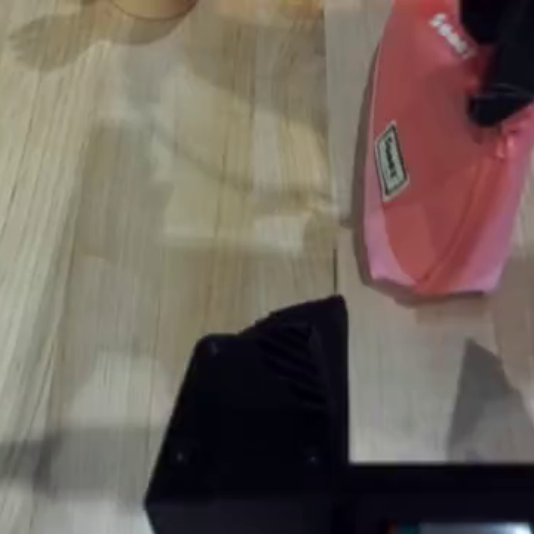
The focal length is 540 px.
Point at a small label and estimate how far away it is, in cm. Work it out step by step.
Position in the image: (392, 160)
Edge pixels: (382, 131), (396, 194)
Apparent span = √((396 − 382)² + (194 − 131)²) = 65 px
Physical span ≈ 3.6 cm
Depth = focal length × physical span / apparent span = 540 × 3.6 / 65 = 29.9 cm
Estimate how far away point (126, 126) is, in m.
0.31
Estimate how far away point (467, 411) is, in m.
0.29
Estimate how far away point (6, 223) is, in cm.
27.8
